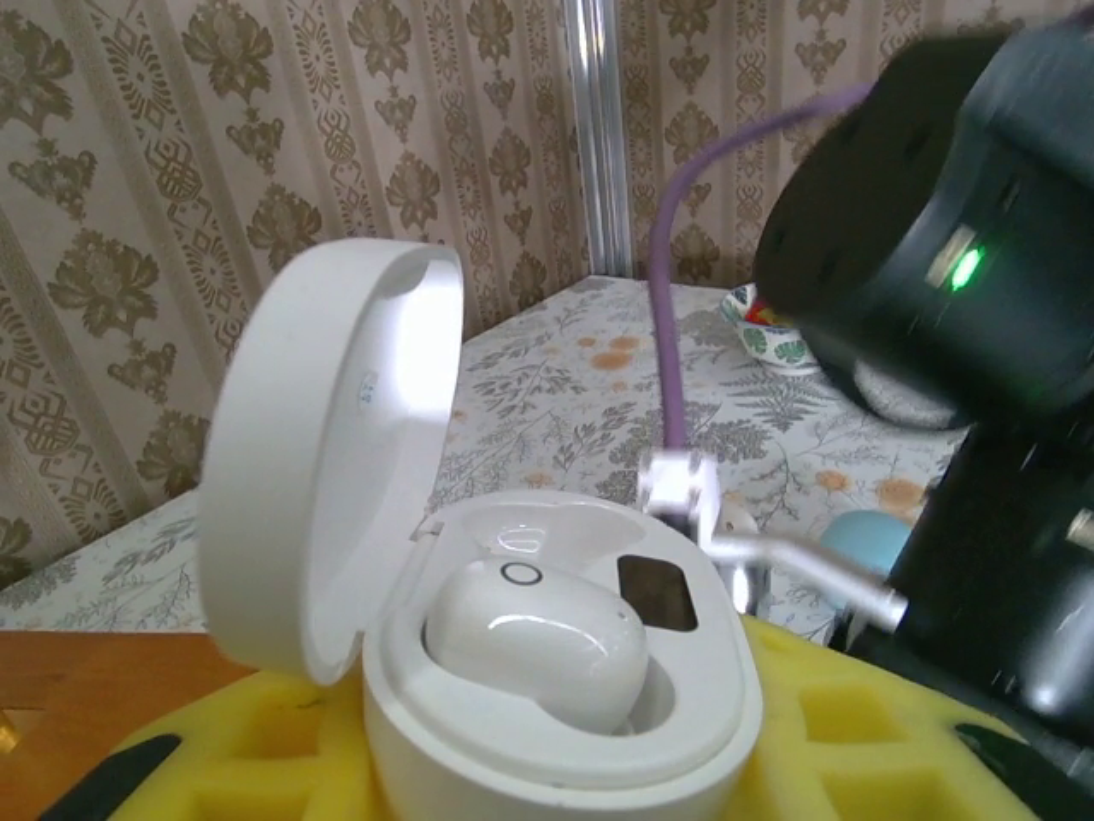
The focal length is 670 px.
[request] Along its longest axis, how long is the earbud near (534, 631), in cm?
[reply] 2.0cm
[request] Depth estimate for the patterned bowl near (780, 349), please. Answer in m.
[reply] 0.522m
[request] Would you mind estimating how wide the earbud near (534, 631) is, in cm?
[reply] 1.2cm
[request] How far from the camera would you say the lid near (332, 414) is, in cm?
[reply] 4.6cm
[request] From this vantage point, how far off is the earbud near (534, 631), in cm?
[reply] 5.8cm
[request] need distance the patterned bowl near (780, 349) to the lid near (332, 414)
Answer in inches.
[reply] 20.3in
